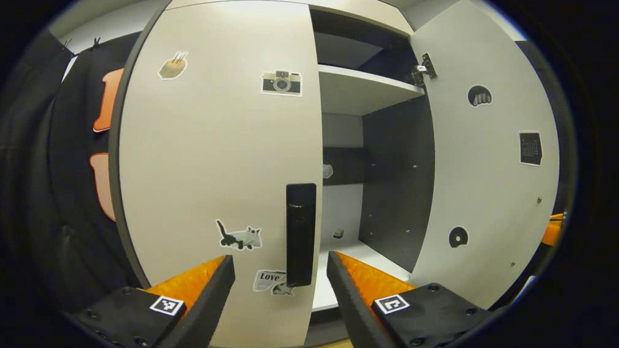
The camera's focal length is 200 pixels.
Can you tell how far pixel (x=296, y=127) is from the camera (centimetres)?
23 centimetres.
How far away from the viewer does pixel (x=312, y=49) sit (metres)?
Its depth is about 0.23 metres.
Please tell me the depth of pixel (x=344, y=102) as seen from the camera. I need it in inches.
It's roughly 17 inches from the lens.
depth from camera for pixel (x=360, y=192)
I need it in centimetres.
Its depth is about 58 centimetres.
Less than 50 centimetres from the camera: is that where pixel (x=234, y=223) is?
yes
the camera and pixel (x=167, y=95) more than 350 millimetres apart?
no
